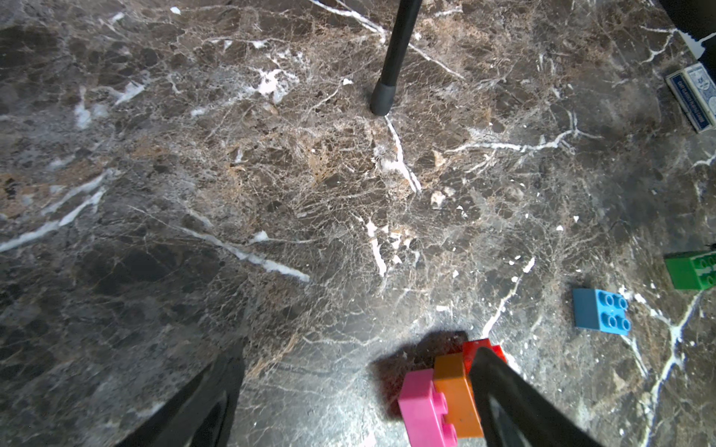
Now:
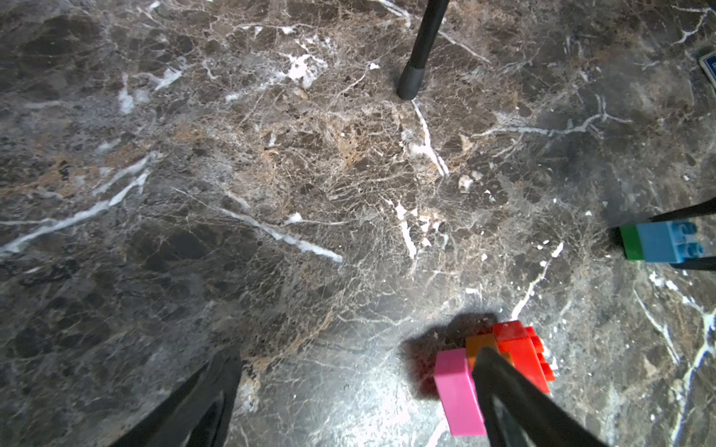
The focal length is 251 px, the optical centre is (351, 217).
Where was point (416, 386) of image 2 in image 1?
[383, 409]
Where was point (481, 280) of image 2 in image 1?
[452, 297]
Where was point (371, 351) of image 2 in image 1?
[337, 373]
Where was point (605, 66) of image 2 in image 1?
[576, 83]
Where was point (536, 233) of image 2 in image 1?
[508, 248]
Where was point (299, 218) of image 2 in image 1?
[265, 236]
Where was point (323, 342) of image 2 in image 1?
[287, 366]
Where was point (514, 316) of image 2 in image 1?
[484, 334]
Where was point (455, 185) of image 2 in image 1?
[427, 201]
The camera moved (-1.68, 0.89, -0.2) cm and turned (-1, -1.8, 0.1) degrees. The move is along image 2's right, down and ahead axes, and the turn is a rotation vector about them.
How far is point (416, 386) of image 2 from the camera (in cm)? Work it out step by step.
Match in image 1: (383, 409)
Lens distortion: small, but non-square pixels can throw off triangulation
Estimated depth ≈ 16.7 cm
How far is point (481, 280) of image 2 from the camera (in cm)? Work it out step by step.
Match in image 1: (452, 297)
Lens distortion: small
Without the rotation = (452, 297) rotated by (1, 1.8, -0.1) degrees = (461, 293)
Parallax in x = 461 − 481 = -20 px
Pixels from centre = 461 − 351 = 110 px
Depth = (focal length × move right − pixels from centre × move ahead) / parallax = (251 × (-1.68) − 110 × (-0.2)) / (-20) = (-421.68 − (-22)) / (-20) = -399.68 / (-20) = 20.0 cm
